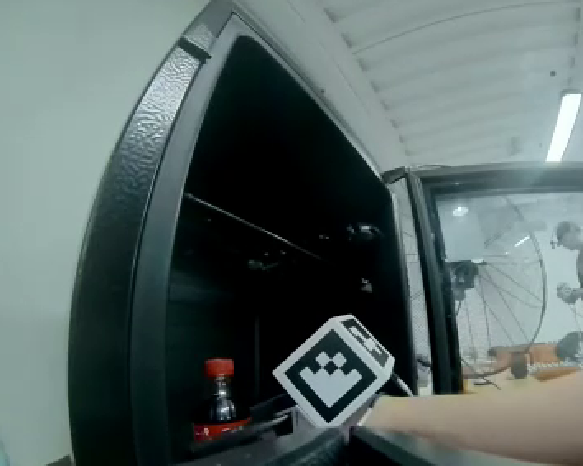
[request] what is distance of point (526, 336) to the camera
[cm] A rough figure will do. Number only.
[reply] 27
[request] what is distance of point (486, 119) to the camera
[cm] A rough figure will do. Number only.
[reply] 216
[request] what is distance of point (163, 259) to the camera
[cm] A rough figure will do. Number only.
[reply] 11
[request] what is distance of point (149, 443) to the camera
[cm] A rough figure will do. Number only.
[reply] 7
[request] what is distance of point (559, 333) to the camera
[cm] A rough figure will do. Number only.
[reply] 24
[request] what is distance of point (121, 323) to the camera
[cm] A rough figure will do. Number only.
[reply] 9
